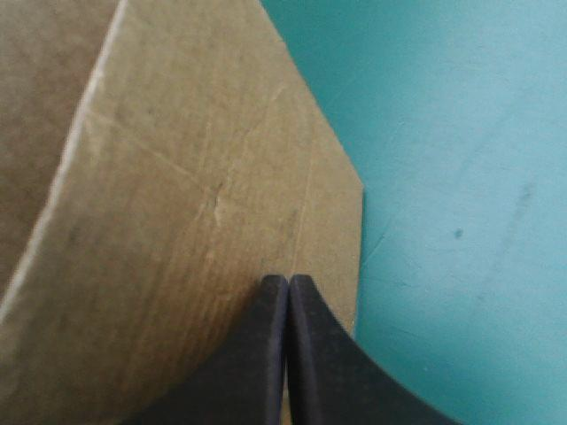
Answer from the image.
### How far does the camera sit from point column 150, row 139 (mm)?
84 mm or so.

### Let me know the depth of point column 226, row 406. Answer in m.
Roughly 0.063 m from the viewpoint.

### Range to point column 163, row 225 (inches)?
It's 3.4 in away.

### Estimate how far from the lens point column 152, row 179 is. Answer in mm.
Point column 152, row 179 sits about 85 mm away.

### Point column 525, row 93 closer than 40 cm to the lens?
Yes

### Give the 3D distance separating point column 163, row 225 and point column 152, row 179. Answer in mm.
Best guess: 10 mm.

